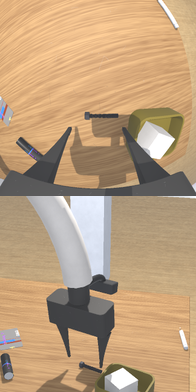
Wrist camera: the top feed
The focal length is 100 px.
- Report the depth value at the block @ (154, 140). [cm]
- Around 13.3 centimetres
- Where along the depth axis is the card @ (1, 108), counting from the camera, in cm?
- Around 16.8 centimetres
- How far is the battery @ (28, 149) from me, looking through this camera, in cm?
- Around 17.3 centimetres
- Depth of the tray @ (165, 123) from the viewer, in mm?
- Around 180 millimetres
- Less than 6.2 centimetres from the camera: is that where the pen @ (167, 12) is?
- No
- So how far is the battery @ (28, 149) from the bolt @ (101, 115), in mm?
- Around 178 millimetres
